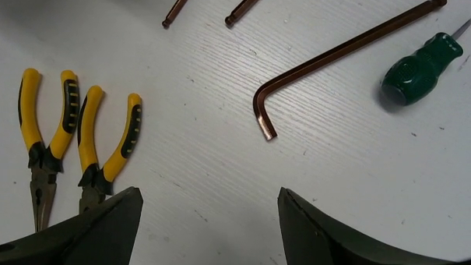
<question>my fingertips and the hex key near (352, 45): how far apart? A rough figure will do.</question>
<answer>0.19 meters</answer>
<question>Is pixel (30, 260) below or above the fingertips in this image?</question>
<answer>below</answer>
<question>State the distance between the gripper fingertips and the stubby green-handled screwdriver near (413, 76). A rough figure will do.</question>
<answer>0.18 meters</answer>
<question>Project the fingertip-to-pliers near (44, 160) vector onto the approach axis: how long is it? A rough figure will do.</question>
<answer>0.10 meters</answer>
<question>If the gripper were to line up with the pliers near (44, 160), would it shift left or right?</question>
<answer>left</answer>
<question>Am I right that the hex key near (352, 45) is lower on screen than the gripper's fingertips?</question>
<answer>no</answer>
